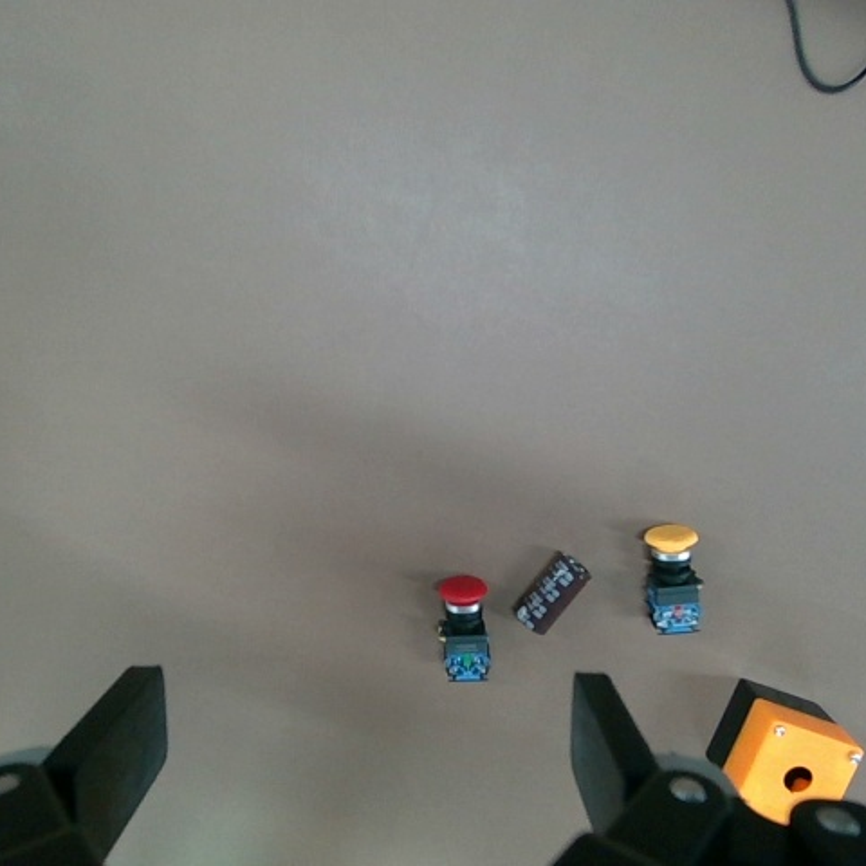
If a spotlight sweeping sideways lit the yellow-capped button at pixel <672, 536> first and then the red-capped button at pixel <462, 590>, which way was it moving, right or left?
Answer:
left
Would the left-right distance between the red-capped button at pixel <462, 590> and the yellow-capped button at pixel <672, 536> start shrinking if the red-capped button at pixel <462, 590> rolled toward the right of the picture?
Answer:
yes
